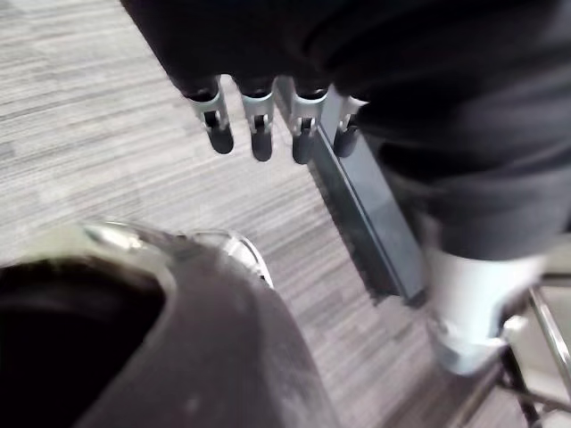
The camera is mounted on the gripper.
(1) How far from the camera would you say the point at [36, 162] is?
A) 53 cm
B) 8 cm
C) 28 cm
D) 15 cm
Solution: A)
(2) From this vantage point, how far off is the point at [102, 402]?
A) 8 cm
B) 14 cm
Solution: A)
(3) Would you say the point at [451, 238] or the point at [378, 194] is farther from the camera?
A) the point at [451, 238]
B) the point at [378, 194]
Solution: B)
